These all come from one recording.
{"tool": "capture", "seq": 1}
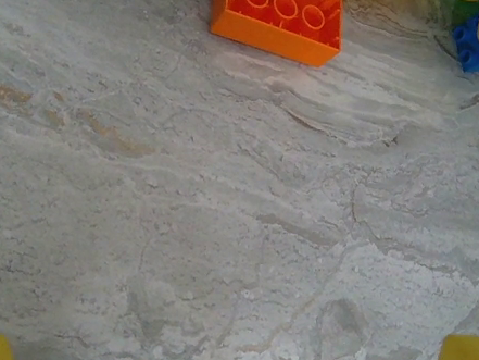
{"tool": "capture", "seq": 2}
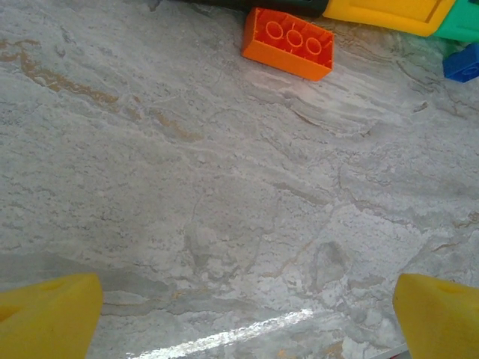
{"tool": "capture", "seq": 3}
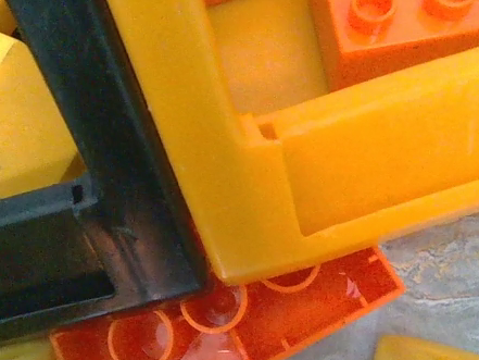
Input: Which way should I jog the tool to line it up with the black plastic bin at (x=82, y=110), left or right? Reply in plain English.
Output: Looks like left.
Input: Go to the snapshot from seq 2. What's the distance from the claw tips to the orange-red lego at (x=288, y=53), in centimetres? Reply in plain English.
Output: I'd put it at 16.1 cm.
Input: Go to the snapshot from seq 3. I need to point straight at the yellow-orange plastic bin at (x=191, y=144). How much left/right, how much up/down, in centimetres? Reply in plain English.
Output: Translate 0.5 cm to the left and 5.3 cm up.
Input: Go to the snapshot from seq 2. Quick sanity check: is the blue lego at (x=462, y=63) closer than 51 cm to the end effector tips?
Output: Yes
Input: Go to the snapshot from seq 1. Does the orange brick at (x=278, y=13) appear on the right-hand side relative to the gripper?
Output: Yes
